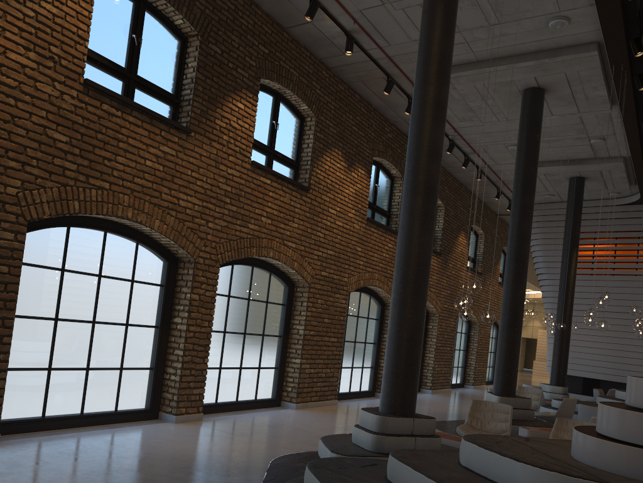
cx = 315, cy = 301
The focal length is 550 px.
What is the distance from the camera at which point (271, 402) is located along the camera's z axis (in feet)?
32.0

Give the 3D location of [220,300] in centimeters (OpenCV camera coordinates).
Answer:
(-146, -1, 857)

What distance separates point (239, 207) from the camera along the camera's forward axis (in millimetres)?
8246

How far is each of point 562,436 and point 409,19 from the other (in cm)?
615

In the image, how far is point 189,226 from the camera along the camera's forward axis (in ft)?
24.3

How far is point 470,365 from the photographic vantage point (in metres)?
18.8

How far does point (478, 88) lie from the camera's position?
979cm

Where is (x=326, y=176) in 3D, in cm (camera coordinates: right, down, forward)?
(22, -229, 1014)

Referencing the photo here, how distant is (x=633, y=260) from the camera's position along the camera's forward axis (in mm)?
15620

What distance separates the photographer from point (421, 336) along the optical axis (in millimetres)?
5683

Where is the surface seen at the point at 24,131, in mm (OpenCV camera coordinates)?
(-2881, -1684, 5482)

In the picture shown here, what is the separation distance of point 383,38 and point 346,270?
13.9ft

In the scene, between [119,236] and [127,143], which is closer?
[127,143]

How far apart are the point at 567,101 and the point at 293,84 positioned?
4940mm

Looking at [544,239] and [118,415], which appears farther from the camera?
[544,239]

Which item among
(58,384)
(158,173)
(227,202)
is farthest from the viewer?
(227,202)

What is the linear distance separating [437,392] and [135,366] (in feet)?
34.4

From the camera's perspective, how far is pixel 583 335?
16.6 meters

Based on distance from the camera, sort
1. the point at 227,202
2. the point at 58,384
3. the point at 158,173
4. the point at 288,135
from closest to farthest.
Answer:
the point at 58,384, the point at 158,173, the point at 227,202, the point at 288,135

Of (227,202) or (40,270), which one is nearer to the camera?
(40,270)

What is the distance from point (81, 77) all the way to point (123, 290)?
99.2 inches

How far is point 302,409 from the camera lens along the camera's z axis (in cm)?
998

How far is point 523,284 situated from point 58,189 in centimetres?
722
